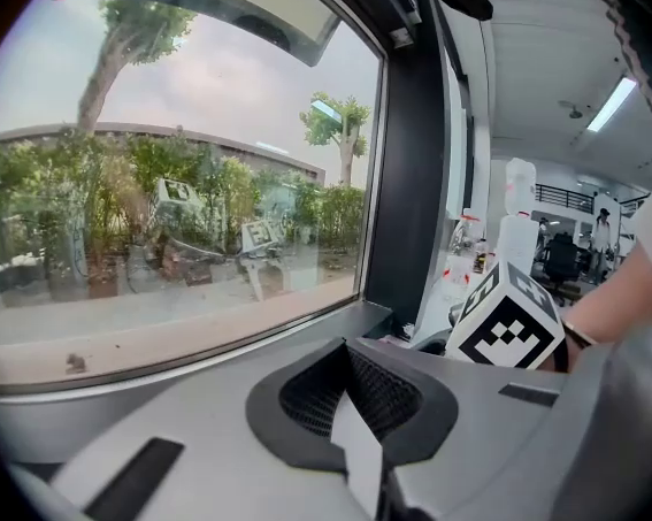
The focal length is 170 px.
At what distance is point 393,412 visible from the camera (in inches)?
2.38

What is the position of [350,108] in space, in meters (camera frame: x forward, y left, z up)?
(0.242, -0.037, 0.266)

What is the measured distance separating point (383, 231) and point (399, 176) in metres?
0.11

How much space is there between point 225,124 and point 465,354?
0.30 m

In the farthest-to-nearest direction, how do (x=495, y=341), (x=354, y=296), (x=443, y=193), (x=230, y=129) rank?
(x=354, y=296)
(x=443, y=193)
(x=230, y=129)
(x=495, y=341)

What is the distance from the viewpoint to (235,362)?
0.16 metres

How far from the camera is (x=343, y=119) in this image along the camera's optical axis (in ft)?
0.79

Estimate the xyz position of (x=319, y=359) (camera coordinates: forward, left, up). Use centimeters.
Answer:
(8.3, 0.4, -5.1)

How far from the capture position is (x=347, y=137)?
0.26 m

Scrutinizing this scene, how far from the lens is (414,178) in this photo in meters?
0.26

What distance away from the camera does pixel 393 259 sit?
0.31m

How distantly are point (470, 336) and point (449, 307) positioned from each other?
404 millimetres

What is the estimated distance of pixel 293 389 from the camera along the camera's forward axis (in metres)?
0.07

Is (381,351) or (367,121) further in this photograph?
(367,121)

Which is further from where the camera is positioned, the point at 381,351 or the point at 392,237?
the point at 392,237

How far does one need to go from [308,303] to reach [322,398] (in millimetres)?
191

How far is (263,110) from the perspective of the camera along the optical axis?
166 mm

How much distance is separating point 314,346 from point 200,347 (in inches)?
5.25

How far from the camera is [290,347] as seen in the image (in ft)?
0.66

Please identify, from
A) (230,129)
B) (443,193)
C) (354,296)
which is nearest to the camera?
(230,129)

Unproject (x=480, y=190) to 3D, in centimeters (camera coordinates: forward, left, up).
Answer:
(175.8, -210.1, 96.8)

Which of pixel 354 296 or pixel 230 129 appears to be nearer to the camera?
pixel 230 129

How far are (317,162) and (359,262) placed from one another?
0.19m
